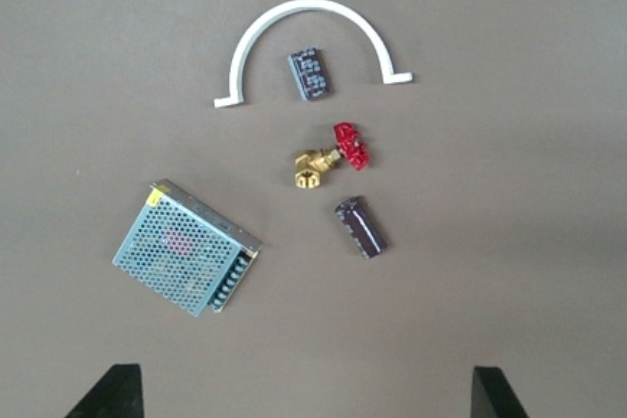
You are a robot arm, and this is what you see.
Question: How far does the hand have to reach forward to get level with the white curved bracket?
Answer: 395 millimetres

Question: From the wrist camera's point of view, how high or low is the white curved bracket relative to the gripper's aim?
Answer: up by 205 millimetres

